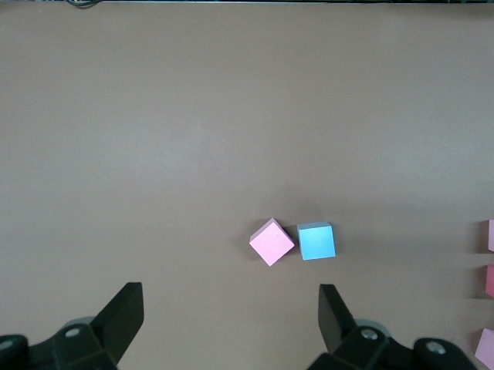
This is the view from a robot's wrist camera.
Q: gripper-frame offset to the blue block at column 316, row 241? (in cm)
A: The gripper should go 13.7 cm right, 7.3 cm down and 39.5 cm forward.
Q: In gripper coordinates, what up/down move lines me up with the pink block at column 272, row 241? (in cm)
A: The gripper's vertical error to the pink block at column 272, row 241, expressed in its own frame, is 7.4 cm down.
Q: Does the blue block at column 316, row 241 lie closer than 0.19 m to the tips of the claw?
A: No
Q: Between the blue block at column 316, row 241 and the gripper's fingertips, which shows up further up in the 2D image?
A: The blue block at column 316, row 241 is further up in the 2D image.
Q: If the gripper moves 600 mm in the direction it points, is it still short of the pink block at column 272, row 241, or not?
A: No
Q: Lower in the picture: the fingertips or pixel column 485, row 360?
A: In the picture, pixel column 485, row 360 appears lower than the fingertips.
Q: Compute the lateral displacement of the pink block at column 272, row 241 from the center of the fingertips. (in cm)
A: Something like 5.2 cm right.
